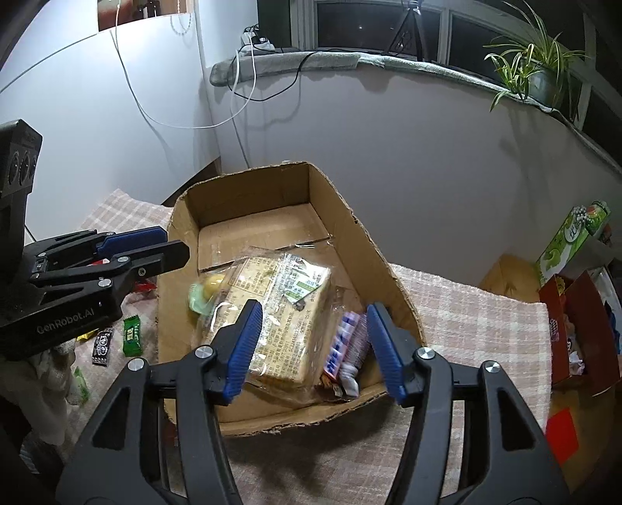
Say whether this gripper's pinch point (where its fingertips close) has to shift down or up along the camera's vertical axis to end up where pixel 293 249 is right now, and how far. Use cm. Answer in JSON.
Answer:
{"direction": "up", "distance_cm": 3.3}

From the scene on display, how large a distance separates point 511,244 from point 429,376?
2.312 feet

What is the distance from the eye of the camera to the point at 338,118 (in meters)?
0.51

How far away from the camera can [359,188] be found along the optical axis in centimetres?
61.7

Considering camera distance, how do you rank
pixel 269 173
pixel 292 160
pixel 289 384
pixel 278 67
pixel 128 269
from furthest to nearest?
1. pixel 292 160
2. pixel 278 67
3. pixel 269 173
4. pixel 289 384
5. pixel 128 269

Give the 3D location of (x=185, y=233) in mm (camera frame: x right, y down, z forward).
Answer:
(-138, -13, 236)

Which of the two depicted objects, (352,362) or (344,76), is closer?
(352,362)

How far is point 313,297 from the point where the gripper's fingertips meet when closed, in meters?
0.05

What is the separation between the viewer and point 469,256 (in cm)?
61.2

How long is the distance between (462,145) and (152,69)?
2.466ft

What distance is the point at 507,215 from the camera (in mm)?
471

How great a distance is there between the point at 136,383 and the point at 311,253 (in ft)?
0.70

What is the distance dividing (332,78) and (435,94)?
226 millimetres

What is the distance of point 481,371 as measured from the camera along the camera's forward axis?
0.06 meters

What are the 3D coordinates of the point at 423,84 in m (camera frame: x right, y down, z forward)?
(0.227, -0.331, 0.373)

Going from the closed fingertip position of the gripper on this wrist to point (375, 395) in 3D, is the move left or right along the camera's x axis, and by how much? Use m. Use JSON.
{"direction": "right", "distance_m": 0.033}

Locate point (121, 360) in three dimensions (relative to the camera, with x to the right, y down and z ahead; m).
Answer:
(-0.197, 0.119, 0.166)

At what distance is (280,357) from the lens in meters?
0.15

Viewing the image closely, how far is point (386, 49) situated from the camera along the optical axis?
84.7 cm

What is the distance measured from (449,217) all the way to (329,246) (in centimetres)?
46.1

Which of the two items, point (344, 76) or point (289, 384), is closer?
point (289, 384)

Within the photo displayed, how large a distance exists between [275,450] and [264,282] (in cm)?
13.5

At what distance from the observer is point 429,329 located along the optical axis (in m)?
0.19

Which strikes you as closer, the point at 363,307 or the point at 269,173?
the point at 363,307

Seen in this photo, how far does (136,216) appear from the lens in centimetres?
32.1

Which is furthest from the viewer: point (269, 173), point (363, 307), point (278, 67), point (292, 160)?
point (292, 160)

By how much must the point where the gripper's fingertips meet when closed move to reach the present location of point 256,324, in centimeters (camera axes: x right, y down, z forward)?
(-2.7, 0.1, -2.3)
